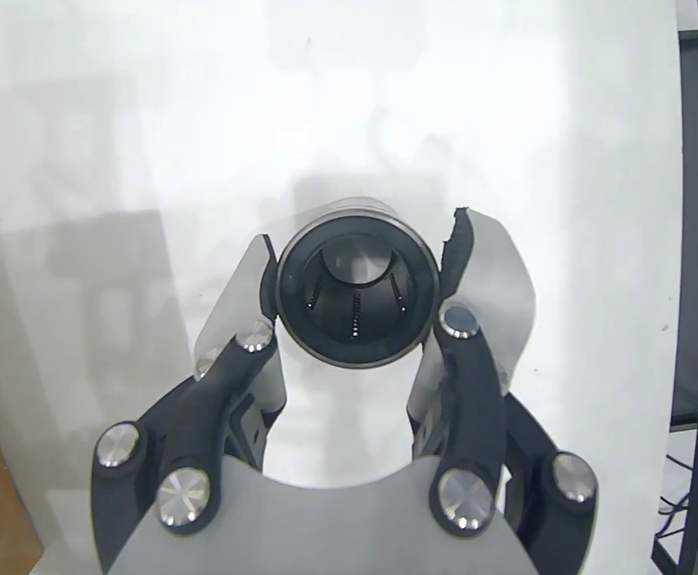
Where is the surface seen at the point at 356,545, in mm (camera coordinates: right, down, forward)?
(1, 37, 57)

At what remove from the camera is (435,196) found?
0.562ft

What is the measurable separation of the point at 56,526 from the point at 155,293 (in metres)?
0.176

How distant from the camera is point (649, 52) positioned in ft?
0.495

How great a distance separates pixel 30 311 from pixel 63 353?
0.028 meters

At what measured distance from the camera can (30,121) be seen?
15.9cm

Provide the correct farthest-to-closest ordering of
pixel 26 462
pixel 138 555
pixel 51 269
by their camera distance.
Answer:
1. pixel 26 462
2. pixel 51 269
3. pixel 138 555

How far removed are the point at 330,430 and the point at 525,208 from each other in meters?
0.153

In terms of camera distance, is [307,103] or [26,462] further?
[26,462]

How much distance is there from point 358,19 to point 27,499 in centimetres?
33.0

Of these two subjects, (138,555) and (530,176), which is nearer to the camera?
(138,555)

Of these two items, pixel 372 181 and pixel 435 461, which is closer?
pixel 435 461

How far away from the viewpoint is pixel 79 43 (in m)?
0.150

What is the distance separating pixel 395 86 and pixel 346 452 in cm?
19.0

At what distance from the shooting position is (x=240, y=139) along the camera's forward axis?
163 mm

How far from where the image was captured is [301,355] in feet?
0.641

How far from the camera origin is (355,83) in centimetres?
15.6

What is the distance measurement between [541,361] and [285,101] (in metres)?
0.182

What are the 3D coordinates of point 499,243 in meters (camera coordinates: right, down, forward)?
(0.042, -0.012, 0.102)

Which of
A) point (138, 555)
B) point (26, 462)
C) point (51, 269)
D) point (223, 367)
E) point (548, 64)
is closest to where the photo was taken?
point (138, 555)

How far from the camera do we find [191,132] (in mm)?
162

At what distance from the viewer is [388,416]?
20.6cm

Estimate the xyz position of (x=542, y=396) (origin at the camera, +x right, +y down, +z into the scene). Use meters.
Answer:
(0.104, 0.059, 0.203)
